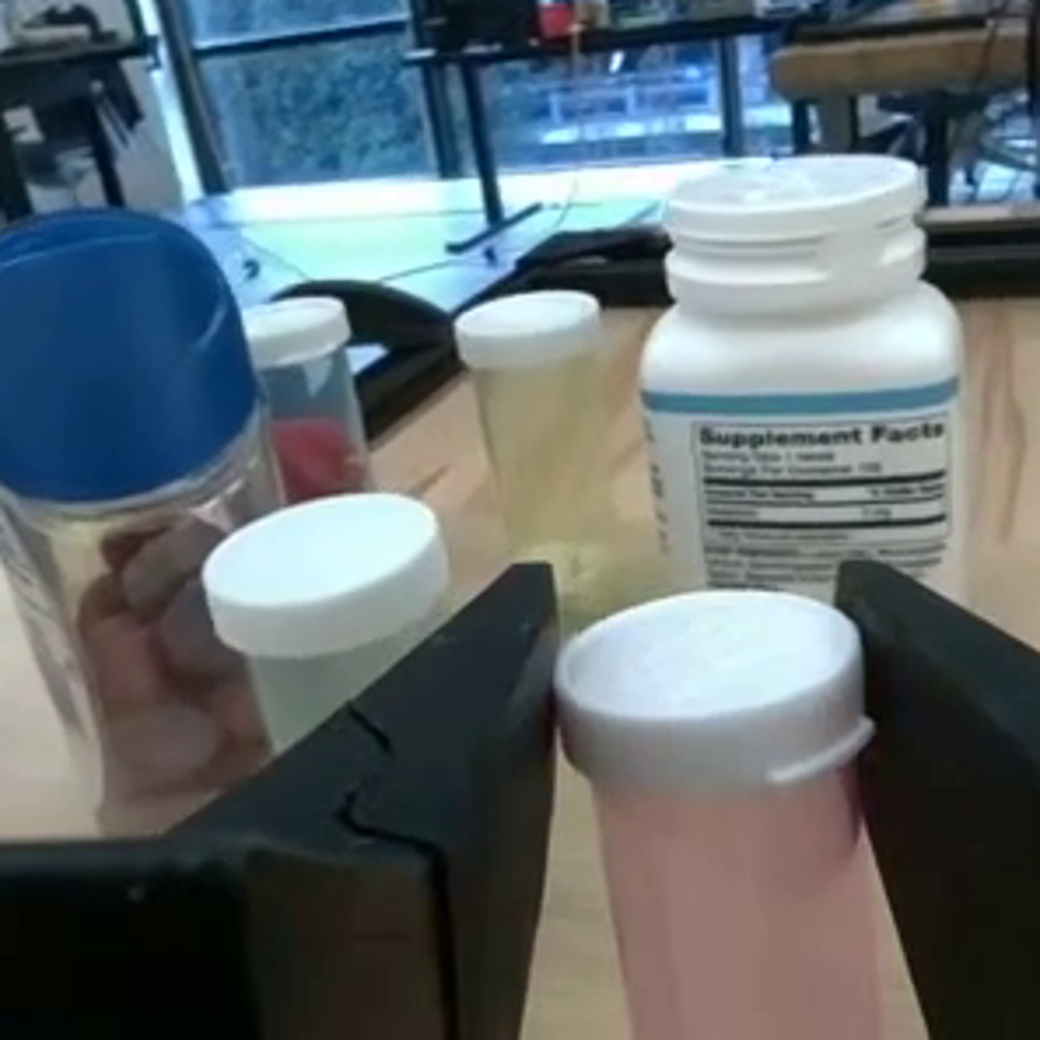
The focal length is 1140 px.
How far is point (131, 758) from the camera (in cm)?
15.4
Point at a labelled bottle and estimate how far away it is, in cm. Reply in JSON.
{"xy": [793, 379], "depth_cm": 16.7}
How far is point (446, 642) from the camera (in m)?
0.09
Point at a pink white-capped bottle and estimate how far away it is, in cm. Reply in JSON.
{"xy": [709, 796], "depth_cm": 8.9}
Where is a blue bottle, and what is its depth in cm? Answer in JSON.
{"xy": [103, 393], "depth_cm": 14.2}
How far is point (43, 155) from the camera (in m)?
3.56
